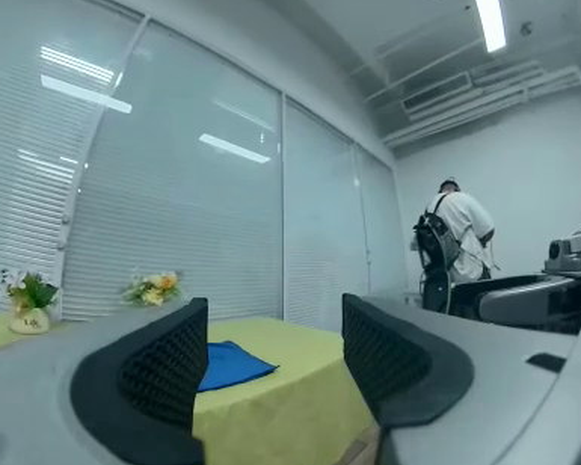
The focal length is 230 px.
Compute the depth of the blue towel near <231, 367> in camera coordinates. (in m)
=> 0.557m
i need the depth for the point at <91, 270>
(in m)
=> 0.679m
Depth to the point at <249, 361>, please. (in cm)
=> 60.7cm
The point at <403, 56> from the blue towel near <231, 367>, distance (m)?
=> 3.324m
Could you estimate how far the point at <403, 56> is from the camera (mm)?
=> 2146mm
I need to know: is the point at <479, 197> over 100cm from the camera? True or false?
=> true
